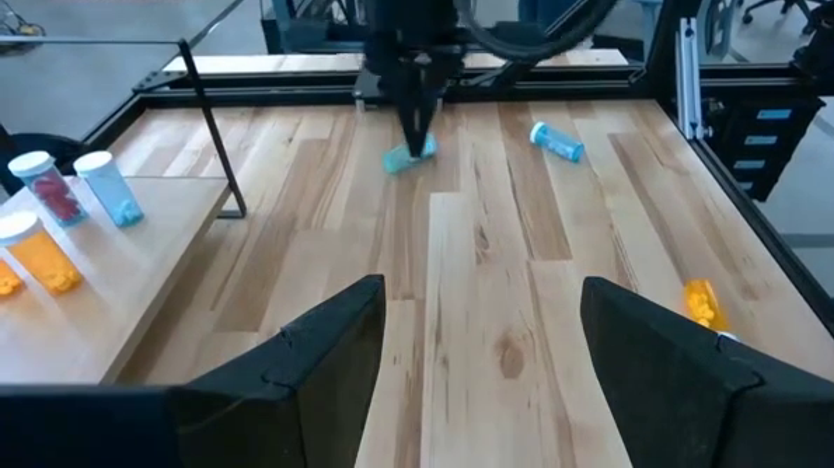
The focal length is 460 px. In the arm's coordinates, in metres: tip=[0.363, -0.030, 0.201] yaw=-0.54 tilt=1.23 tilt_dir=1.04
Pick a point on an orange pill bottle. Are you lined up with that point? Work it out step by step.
Orange pill bottle: pixel (25, 238)
Going straight down, the gripper lands: below the image
Offset right in the image ≈ -0.293 m
Offset up in the image ≈ 0.147 m
Image right, in the arm's axes = (cos(yaw), sin(yaw)) = (cos(-0.54), sin(-0.54)) = (0.858, -0.514)
Image up, in the arm's axes = (-sin(yaw), cos(yaw)) = (0.514, 0.858)
Move = offset right * image right + offset up * image up = -0.293 * (0.858, -0.514) + 0.147 * (0.514, 0.858) = (-0.176, 0.277) m
Target = tip + move = (0.363, -0.030) + (-0.176, 0.277) = (0.187, 0.247) m
Length of the move = sqrt((-0.176)^2 + 0.277^2) = 0.328 m
Lined up (within 0.02 m)? 0.328 >= 0.02, so no
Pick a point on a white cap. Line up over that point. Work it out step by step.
White cap: pixel (30, 164)
Going straight down, the gripper lands: below the image
Offset right in the image ≈ -0.342 m
Offset up in the image ≈ 0.225 m
Image right, in the arm's axes = (cos(yaw), sin(yaw)) = (cos(-0.54), sin(-0.54)) = (0.858, -0.514)
Image up, in the arm's axes = (-sin(yaw), cos(yaw)) = (0.514, 0.858)
Move = offset right * image right + offset up * image up = -0.342 * (0.858, -0.514) + 0.225 * (0.514, 0.858) = (-0.178, 0.369) m
Target = tip + move = (0.363, -0.030) + (-0.178, 0.369) = (0.185, 0.339) m
Length of the move = sqrt((-0.178)^2 + 0.369^2) = 0.410 m
Lined up already (within 0.02 m)? 0.410 >= 0.02, so no
